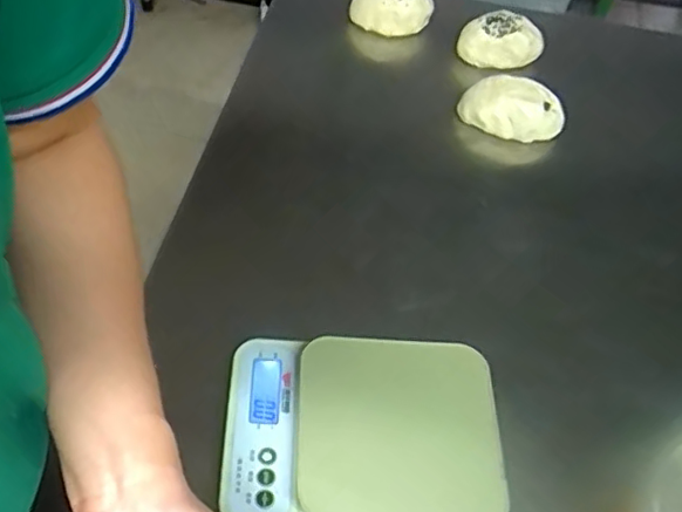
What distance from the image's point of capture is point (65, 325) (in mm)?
325

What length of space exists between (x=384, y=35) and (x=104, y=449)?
62.2 cm

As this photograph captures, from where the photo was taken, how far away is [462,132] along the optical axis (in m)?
0.73

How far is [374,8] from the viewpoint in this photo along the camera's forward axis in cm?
78.6

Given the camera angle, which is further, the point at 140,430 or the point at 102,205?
the point at 102,205

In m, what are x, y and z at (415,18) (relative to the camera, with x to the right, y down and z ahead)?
(0.084, -0.277, 0.798)

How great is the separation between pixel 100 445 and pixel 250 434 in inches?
6.57

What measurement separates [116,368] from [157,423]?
3.5cm

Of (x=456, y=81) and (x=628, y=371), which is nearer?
(x=628, y=371)

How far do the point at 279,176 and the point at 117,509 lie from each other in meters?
0.54

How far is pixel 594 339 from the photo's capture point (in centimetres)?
58.7

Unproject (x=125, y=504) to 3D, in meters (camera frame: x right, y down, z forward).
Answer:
(-0.102, 0.117, 0.295)

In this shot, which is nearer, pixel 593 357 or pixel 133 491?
pixel 133 491

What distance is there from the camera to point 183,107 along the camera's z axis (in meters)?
1.99

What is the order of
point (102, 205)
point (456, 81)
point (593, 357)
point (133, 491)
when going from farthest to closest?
point (456, 81)
point (593, 357)
point (102, 205)
point (133, 491)

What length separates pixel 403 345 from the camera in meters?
0.50

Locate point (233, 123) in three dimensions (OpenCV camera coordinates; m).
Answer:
(-0.134, -0.161, 0.805)

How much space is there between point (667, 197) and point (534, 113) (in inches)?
10.33

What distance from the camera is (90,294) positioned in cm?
33.4

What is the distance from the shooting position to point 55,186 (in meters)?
0.34

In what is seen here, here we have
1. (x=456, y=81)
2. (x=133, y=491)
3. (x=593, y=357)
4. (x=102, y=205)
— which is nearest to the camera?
(x=133, y=491)

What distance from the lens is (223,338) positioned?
0.82 metres

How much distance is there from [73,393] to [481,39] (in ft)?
2.02
